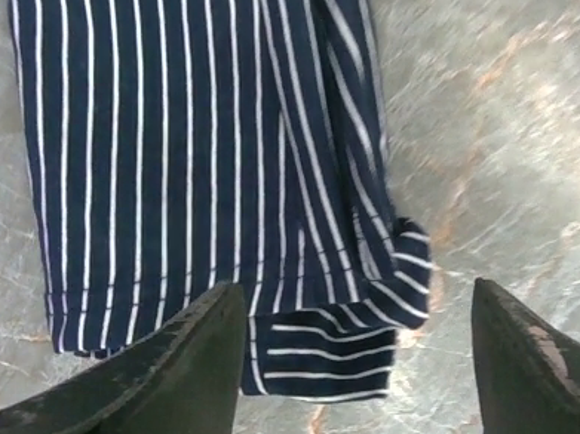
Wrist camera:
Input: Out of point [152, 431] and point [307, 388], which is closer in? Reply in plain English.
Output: It looks like point [152, 431] is nearer.
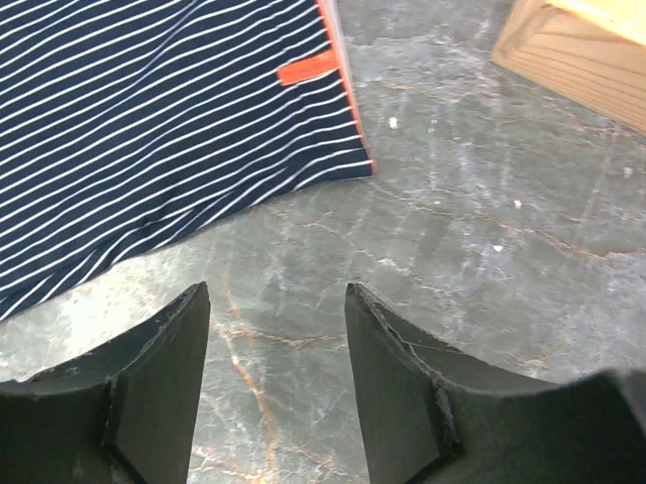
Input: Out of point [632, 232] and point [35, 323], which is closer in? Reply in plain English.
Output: It looks like point [35, 323] is nearer.
